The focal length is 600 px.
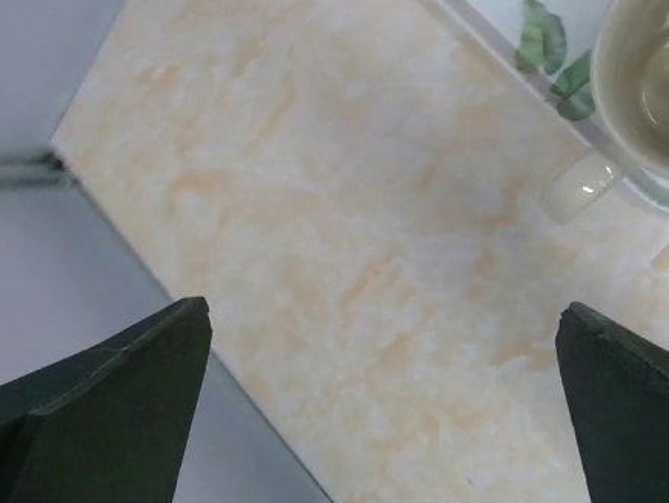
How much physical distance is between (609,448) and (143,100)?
507 mm

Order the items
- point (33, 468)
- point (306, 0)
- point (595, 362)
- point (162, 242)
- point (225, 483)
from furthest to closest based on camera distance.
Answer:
1. point (162, 242)
2. point (225, 483)
3. point (306, 0)
4. point (595, 362)
5. point (33, 468)

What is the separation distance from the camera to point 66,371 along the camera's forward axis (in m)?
0.101

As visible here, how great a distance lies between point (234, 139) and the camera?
49.3 cm

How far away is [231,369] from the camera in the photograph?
52.5 centimetres

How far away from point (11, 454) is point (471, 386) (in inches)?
14.78

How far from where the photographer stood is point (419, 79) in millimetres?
408

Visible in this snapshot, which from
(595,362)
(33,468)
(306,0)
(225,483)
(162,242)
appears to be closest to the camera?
(33,468)

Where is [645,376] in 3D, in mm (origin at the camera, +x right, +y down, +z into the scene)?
(51, 20, 95)

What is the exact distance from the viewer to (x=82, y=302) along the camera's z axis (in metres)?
0.558

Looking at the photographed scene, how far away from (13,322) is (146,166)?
6.59 inches

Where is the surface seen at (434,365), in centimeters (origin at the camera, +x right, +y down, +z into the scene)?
(7.2, 8.2, 43.1)

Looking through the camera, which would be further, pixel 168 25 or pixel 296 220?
pixel 168 25

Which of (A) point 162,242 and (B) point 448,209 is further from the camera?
(A) point 162,242

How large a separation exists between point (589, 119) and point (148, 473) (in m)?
0.327

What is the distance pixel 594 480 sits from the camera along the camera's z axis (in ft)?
0.392

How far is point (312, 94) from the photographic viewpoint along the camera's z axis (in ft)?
1.480

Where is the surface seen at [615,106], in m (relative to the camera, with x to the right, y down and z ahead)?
(0.110, -0.057, 0.227)

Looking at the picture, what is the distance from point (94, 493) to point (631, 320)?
34.5 cm

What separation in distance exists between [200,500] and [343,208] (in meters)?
0.260

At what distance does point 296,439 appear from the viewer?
501 millimetres

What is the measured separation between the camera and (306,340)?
1.583 feet

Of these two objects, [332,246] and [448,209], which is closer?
[448,209]
